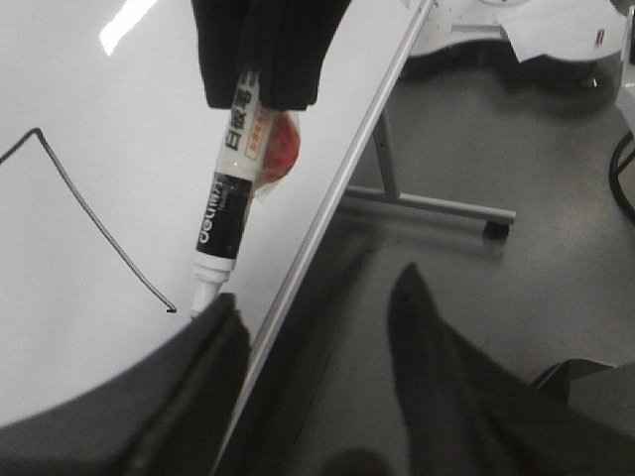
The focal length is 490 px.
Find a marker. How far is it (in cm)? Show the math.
Location: (243, 148)
Edges: (211, 192), (250, 202)
Span in pixels = √((250 - 211)² + (202 - 192)²) = 40 px
Actual span ≈ 1.3 cm
Distance from the camera = focal length × actual span / span in pixels = 490 × 1.3 / 40 = 15.9 cm
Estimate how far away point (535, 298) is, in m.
1.145
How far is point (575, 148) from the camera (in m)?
1.376
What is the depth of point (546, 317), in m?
1.113
